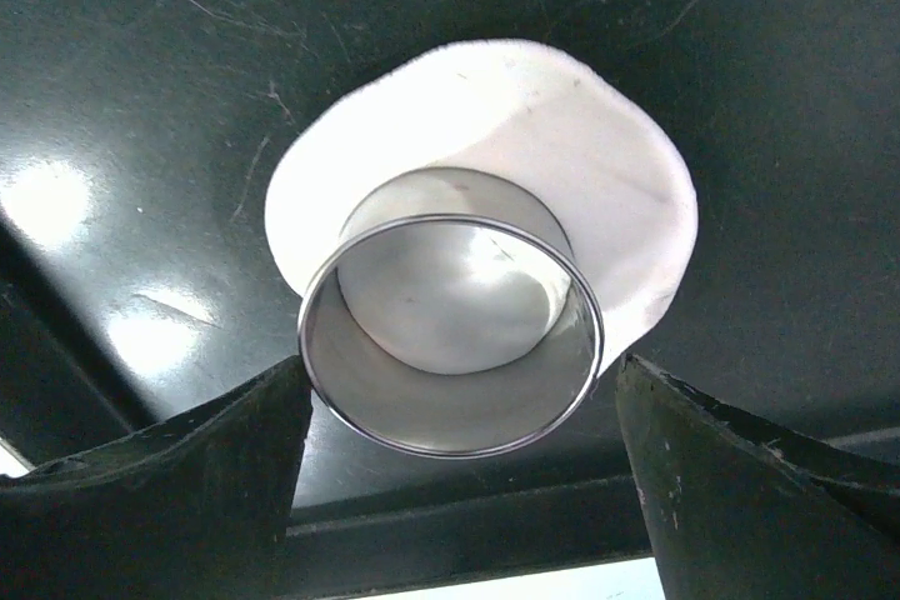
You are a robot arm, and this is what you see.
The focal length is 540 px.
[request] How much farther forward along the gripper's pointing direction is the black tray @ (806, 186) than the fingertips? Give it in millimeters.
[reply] Looks like 30 millimeters.
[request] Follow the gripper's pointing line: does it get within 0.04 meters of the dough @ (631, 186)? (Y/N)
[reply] N.
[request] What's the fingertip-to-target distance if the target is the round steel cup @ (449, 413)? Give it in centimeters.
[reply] Distance is 1.4 centimeters.
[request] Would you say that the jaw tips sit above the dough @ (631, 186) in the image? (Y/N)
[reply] N.
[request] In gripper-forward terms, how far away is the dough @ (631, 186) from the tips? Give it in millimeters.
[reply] 23 millimeters forward.
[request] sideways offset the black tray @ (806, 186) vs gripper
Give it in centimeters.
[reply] 9.0 centimeters right, roughly.
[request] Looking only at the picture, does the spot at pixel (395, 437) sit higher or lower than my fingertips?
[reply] The spot at pixel (395, 437) is lower in the picture.
